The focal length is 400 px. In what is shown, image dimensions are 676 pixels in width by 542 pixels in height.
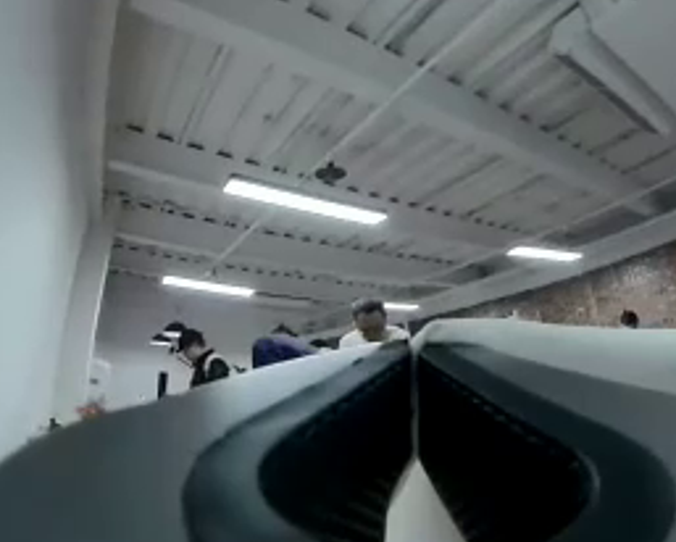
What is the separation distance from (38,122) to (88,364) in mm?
2886

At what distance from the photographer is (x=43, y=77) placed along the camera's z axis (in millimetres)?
1239

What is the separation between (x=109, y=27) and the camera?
4.776 feet

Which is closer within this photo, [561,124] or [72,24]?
[72,24]

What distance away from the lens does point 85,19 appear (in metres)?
1.389

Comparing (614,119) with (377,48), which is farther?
(614,119)

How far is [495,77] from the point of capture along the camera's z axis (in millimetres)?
2199

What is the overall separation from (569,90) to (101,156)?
3.337m

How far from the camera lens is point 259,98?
2535mm

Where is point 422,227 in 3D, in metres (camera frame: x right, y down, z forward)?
(0.900, -0.451, 4.214)

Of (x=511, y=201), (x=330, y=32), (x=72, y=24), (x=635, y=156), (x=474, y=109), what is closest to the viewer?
(x=72, y=24)

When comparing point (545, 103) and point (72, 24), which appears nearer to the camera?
point (72, 24)

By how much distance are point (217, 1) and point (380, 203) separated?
2.719 m

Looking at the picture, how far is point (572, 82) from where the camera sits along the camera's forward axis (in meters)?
2.179

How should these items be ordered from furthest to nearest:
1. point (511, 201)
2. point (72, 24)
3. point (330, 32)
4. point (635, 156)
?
point (511, 201) > point (635, 156) > point (330, 32) > point (72, 24)

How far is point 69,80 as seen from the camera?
1.570 metres

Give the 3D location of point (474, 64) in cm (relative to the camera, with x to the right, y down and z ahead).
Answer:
(83.5, -125.7, 210.8)

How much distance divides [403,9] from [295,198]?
1424 mm

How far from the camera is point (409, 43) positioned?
1.980m

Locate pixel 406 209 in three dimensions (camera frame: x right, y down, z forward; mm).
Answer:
(721, -645, 4153)

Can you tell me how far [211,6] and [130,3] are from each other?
0.378 meters

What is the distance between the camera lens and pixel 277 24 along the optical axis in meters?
1.666

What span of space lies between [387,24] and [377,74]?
299mm
